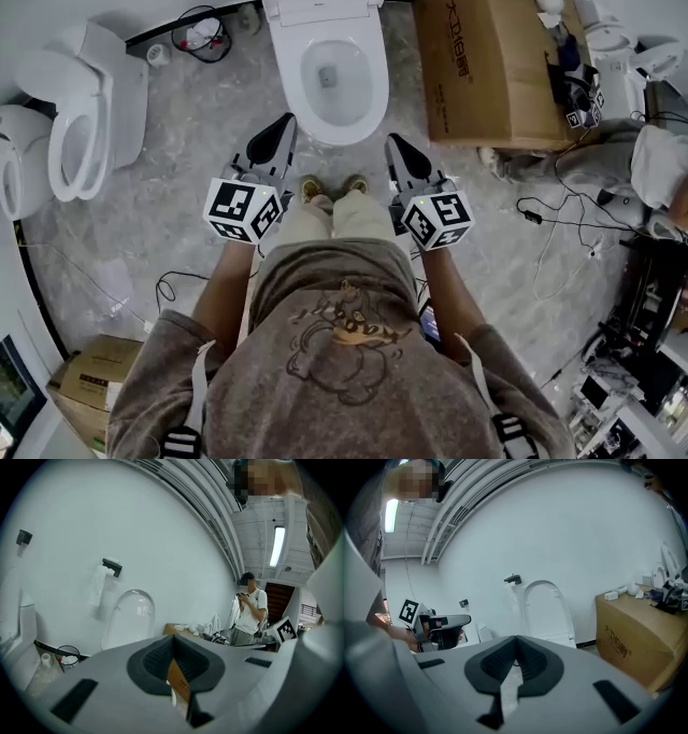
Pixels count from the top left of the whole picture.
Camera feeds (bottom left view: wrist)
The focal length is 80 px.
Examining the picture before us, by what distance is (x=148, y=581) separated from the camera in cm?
84.4

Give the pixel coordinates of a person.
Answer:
[248, 609]

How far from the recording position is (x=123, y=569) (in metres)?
0.67

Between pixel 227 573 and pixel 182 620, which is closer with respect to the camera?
pixel 182 620

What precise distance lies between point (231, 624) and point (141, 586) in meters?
4.81

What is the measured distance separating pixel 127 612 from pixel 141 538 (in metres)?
0.73

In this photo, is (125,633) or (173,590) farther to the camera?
(173,590)

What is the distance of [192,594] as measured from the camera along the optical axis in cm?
131.5

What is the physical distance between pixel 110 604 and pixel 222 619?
330.9 cm

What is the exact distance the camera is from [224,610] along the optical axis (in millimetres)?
2601

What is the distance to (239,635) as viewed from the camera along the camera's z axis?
2.418ft

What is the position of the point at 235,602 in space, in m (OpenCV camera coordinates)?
(3.195, 0.348, 3.507)

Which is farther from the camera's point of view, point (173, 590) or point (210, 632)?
point (210, 632)

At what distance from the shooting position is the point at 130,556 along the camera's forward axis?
687 mm

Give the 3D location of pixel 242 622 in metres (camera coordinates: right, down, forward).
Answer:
(0.846, 0.318, 0.776)

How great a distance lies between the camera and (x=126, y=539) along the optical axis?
623 mm

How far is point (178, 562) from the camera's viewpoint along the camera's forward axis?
1040mm

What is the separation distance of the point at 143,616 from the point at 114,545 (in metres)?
0.70
